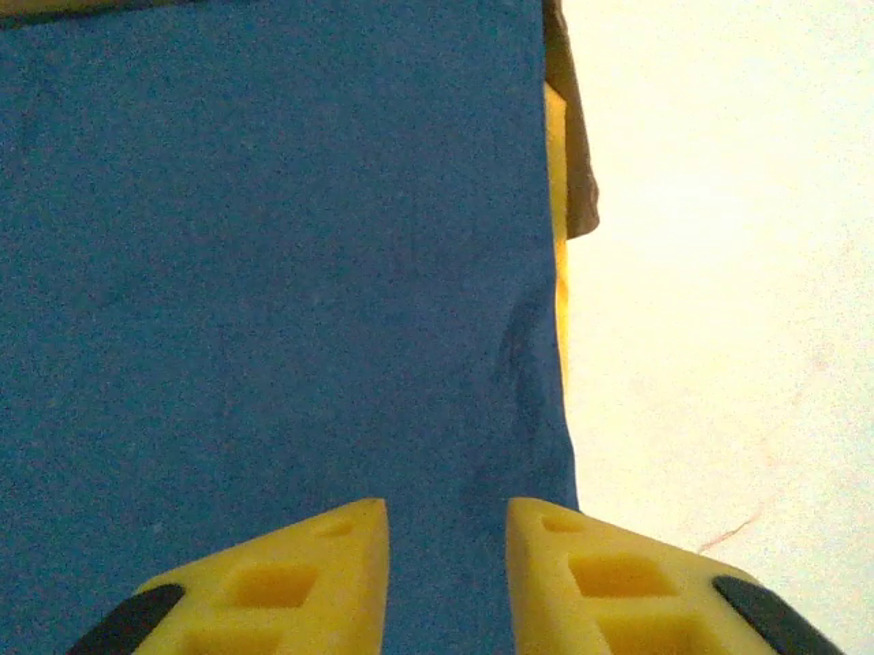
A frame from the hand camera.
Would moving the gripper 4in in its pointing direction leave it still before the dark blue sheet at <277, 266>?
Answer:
Nope.
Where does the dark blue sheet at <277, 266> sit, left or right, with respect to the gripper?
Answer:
Left.
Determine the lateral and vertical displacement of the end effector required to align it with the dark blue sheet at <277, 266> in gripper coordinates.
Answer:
Left 1.7in, up 1.0in.
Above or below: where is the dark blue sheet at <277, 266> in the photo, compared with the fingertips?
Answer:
Above.
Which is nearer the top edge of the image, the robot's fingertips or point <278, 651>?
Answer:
The robot's fingertips.
